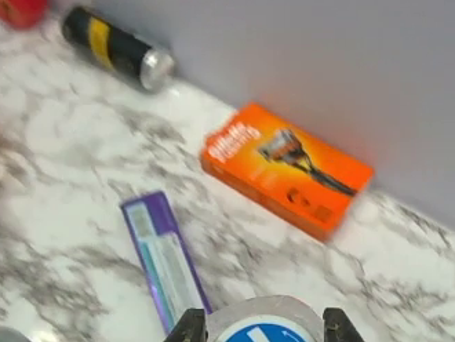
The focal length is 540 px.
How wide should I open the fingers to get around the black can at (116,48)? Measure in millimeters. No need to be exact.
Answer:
Approx. 53 millimeters.
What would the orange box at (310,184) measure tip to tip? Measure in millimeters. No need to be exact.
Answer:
Approx. 175 millimeters.
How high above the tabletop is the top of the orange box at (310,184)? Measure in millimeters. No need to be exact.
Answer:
Approx. 23 millimeters.
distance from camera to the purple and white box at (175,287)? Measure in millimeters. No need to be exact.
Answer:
Approx. 524 millimeters.
